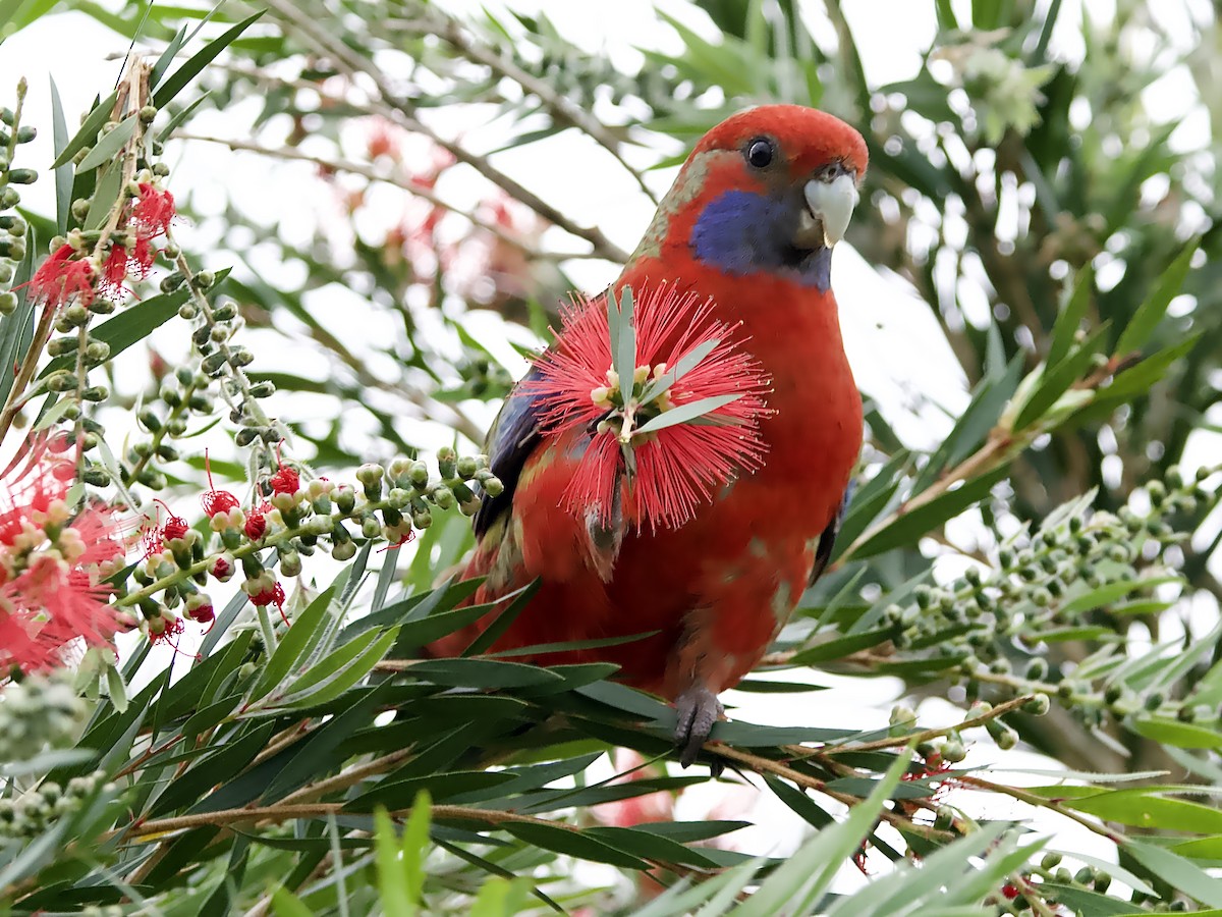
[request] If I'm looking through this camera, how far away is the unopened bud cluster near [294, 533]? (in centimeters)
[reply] approximately 50.6 centimeters
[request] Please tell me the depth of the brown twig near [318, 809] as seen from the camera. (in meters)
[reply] approximately 0.582 meters
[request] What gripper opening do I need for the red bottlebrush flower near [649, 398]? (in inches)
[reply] approximately 2.7 inches
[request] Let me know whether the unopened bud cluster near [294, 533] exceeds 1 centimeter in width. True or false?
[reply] true
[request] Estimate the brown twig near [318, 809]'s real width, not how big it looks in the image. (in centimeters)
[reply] approximately 0.4 centimeters
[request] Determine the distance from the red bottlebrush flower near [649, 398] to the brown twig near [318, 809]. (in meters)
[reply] approximately 0.151 meters
